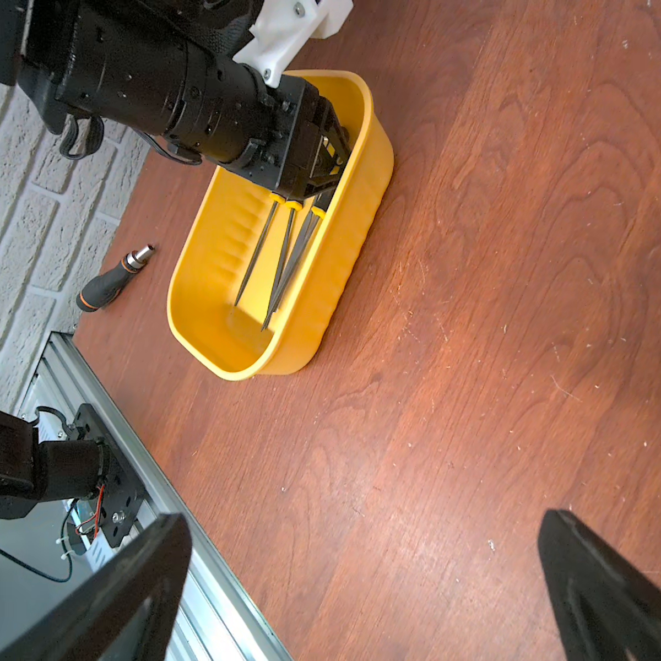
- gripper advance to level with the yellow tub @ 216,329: 26.7 cm
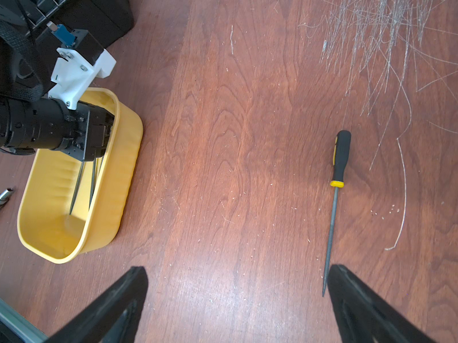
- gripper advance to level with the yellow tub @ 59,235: 18.2 cm
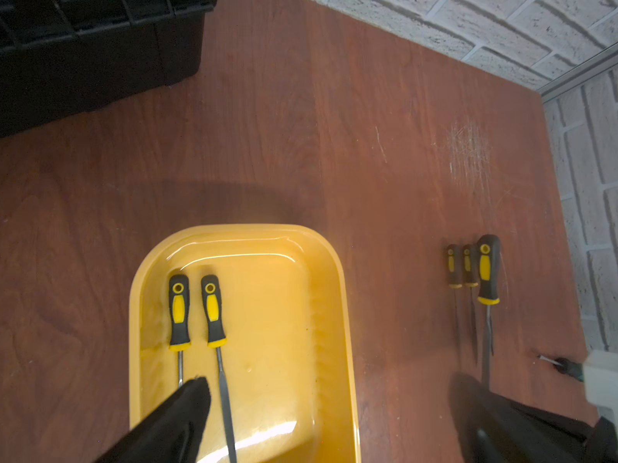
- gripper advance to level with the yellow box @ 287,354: 13.5 cm
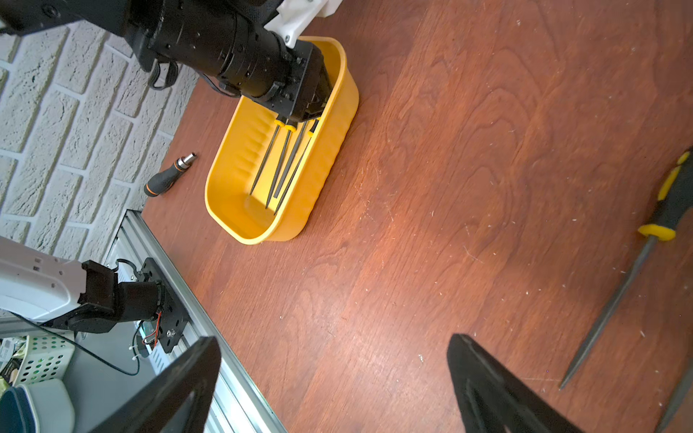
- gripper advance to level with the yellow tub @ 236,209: 26.3 cm
